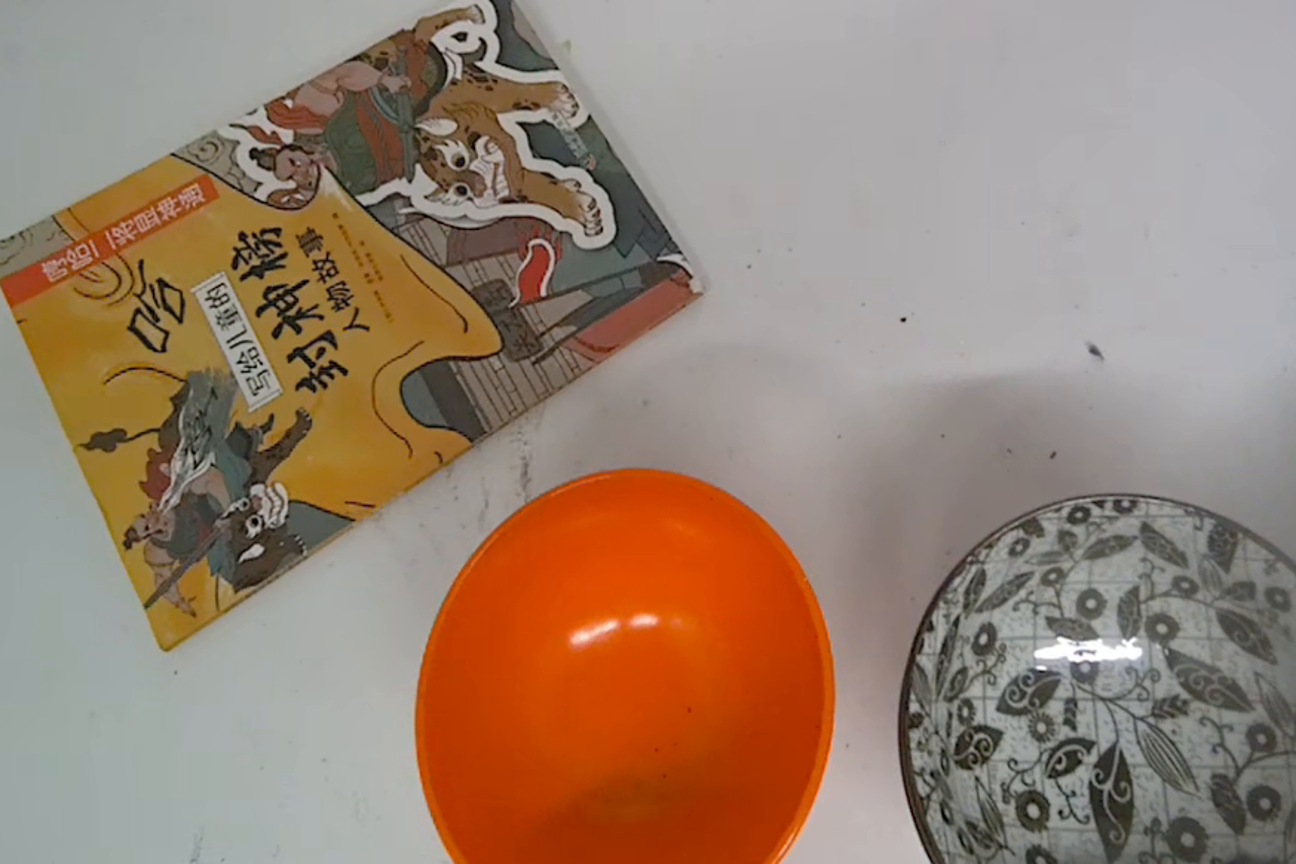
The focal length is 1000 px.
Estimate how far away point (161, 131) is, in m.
0.45
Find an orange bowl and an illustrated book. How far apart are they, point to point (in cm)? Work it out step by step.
Orange bowl: pixel (625, 704), depth: about 30.7 cm
Illustrated book: pixel (340, 302), depth: about 39.3 cm
Gap in the image plane: about 17.0 cm
Depth gap = 39.3 - 30.7 = 8.6 cm
Straight-line distance = sqrt(gap in the image plane^2 + depth gap^2) = sqrt(17.0^2 + 8.6^2) = 19.1 cm
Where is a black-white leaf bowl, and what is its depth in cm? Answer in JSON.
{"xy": [1151, 737], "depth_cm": 29.2}
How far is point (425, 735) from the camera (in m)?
0.27
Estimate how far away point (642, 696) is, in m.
0.31
